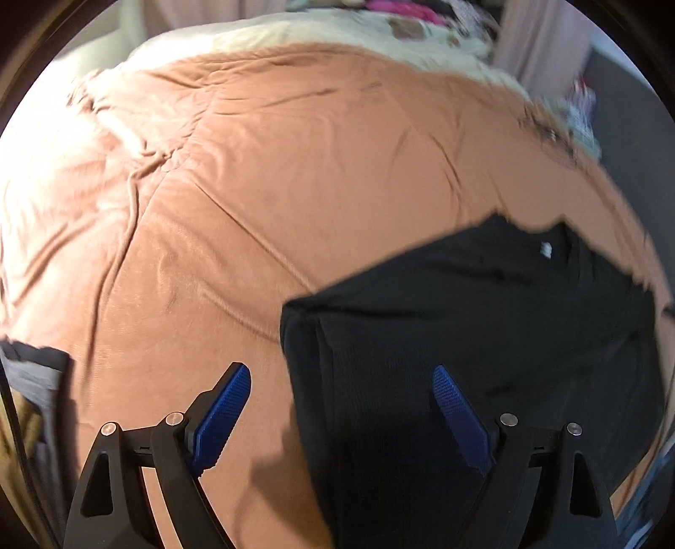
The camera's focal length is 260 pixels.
Q: Which of the spot at pixel column 197, row 406 and the spot at pixel column 182, row 203 is at the front, depth-wise?
A: spot at pixel column 197, row 406
Q: Estimate depth: the spot at pixel column 356, row 448. [millimetres] Number only.
A: 138
Q: How far is the spot at pixel column 182, row 203 away from the spot at pixel column 356, row 448, in millimetres? Number only.
A: 295
Q: Report the depth value at the spot at pixel column 314, row 160. [millimetres] Number only.
A: 289
Q: What is the depth value of the spot at pixel column 155, row 369, in millimetres? Number only.
A: 161
